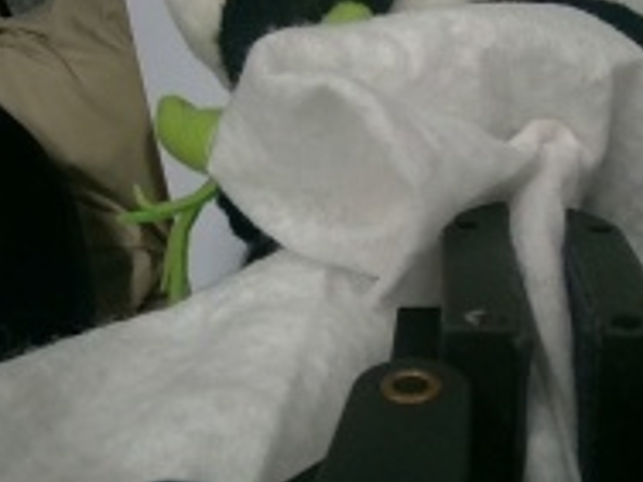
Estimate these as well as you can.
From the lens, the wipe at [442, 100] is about 116 millimeters away.
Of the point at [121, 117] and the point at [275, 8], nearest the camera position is the point at [275, 8].
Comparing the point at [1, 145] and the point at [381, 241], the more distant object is the point at [1, 145].
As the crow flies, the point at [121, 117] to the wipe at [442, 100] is 325 millimeters.
